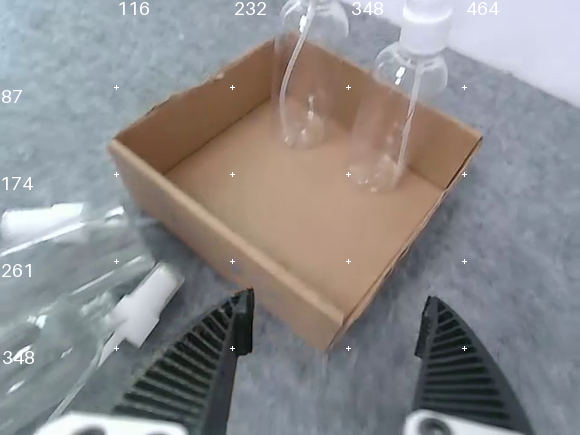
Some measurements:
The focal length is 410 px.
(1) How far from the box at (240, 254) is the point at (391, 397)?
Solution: 11.0 cm
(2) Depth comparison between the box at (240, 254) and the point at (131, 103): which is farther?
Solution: the point at (131, 103)
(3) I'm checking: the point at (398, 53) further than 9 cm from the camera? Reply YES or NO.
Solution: YES
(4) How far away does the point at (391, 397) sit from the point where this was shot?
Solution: 21.4 cm
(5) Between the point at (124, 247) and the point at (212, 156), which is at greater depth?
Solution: the point at (212, 156)
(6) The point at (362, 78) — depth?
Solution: 27.0 cm
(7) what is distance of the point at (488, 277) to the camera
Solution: 25.7 cm
